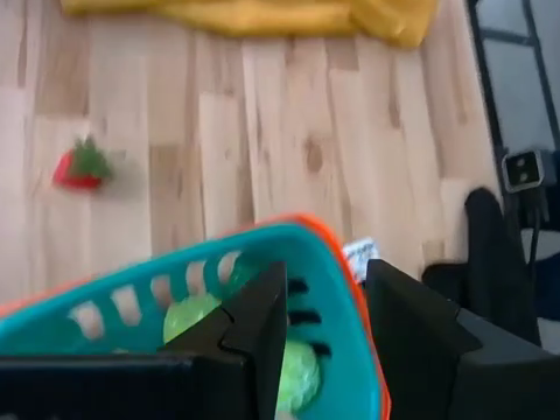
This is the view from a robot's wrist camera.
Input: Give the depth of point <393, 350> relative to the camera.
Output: Approx. 8.3 cm.
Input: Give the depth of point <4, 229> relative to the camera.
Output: Approx. 27.9 cm.
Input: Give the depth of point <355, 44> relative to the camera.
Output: Approx. 42.2 cm.
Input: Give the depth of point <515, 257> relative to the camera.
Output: Approx. 42.1 cm.
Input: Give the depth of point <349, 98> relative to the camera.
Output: Approx. 40.5 cm.
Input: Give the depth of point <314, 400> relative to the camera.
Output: Approx. 29.4 cm.
